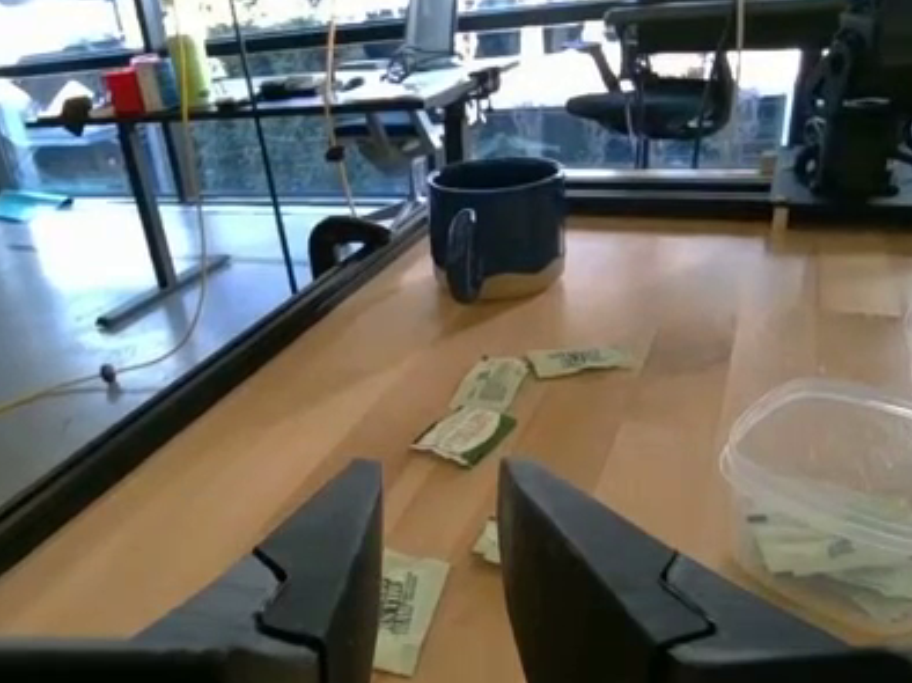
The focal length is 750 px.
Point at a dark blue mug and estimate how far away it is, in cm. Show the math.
Position in the image: (496, 197)
Opposite edges: (430, 232), (562, 227)
Size in the image = sqrt((562 - 430)^2 + (232 - 227)^2) = 132 px
True size ≈ 10.1 cm
Distance = focal length * true size / size in the image = 750 * 10.1 / 132 = 57.4 cm
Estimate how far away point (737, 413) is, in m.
0.40
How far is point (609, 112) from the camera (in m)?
2.79
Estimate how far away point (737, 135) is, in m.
2.68
